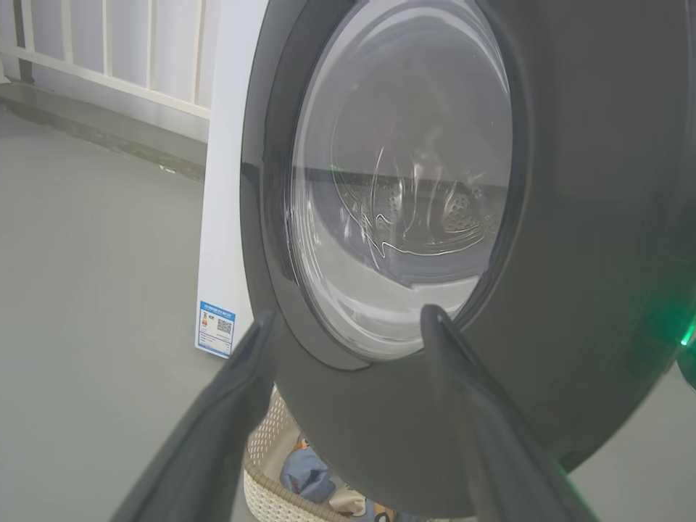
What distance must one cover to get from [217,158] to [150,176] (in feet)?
3.44

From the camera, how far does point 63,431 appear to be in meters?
0.52

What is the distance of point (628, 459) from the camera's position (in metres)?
0.75

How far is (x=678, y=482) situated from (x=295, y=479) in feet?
2.93

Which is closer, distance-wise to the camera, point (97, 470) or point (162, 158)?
point (97, 470)

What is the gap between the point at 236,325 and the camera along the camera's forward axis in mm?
637

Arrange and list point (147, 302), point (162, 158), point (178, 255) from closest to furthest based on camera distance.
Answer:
point (147, 302)
point (178, 255)
point (162, 158)

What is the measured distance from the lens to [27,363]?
591 mm

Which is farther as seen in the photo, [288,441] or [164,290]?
[164,290]

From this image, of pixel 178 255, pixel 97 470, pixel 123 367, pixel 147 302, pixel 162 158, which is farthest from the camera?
pixel 162 158

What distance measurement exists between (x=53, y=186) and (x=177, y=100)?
1.919 ft

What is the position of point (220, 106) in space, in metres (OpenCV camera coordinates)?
(-0.166, -0.203, 0.482)

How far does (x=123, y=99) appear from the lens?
1.58 metres

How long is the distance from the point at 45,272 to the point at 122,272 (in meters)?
0.15

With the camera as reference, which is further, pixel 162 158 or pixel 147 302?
pixel 162 158

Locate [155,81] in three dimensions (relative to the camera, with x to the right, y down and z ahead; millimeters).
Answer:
(-762, -712, 1454)

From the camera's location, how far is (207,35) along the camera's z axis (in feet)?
4.39

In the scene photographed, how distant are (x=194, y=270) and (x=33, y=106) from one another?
47.65 inches

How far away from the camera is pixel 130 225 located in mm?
1042

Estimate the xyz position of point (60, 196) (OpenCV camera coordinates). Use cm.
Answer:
(-85.0, -19.0, 107.2)

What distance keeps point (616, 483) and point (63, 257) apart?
4.375 feet

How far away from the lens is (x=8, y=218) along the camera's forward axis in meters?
0.91

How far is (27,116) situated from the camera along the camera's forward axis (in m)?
1.51
